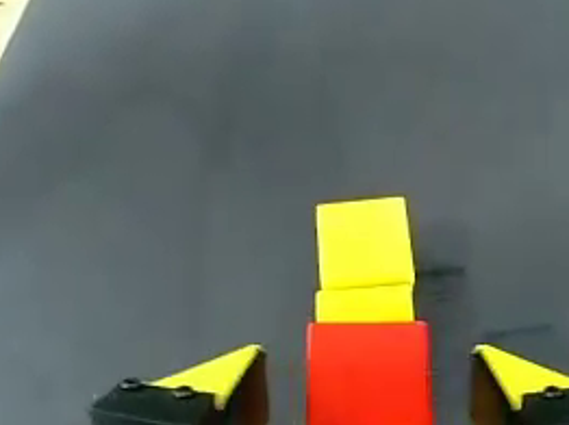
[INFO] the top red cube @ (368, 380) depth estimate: 12 centimetres
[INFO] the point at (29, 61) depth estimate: 36 centimetres
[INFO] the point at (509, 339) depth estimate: 20 centimetres
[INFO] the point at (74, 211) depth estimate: 28 centimetres
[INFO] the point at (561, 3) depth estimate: 28 centimetres
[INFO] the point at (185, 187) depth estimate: 27 centimetres
